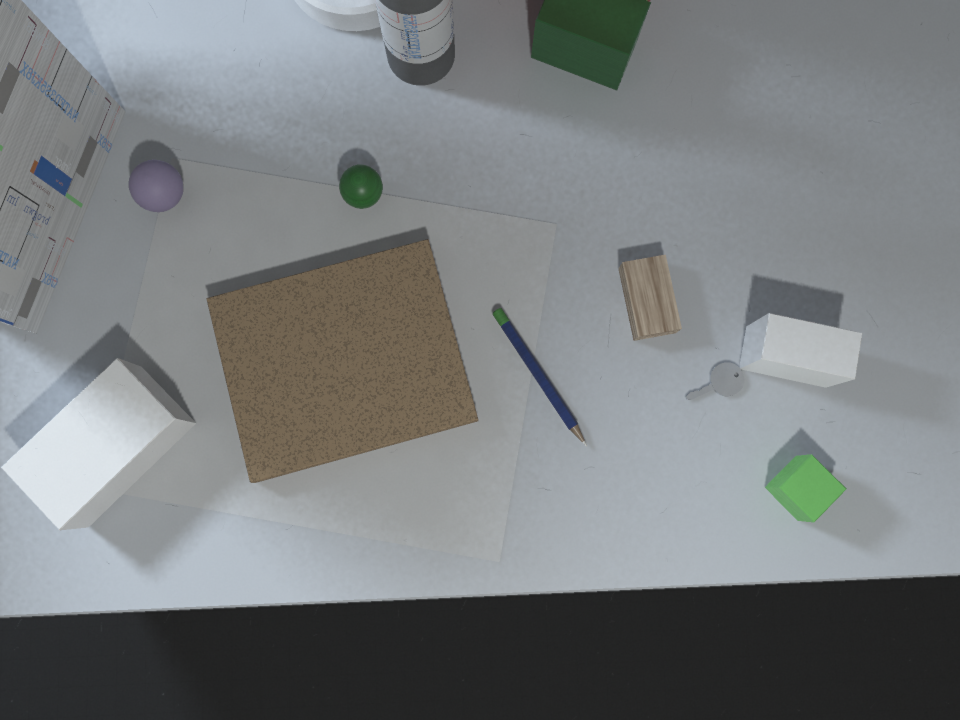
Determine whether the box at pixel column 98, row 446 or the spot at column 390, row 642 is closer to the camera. the box at pixel column 98, row 446
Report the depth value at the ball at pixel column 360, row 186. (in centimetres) about 70.8 centimeters
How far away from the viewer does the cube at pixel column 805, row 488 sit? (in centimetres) about 67.4 centimeters
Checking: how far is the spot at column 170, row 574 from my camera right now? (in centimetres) about 69.9 centimeters
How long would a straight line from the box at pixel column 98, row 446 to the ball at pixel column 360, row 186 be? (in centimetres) about 28.6 centimeters
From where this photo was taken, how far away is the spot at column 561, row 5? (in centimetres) about 70.3 centimeters
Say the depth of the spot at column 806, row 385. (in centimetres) about 72.3 centimeters
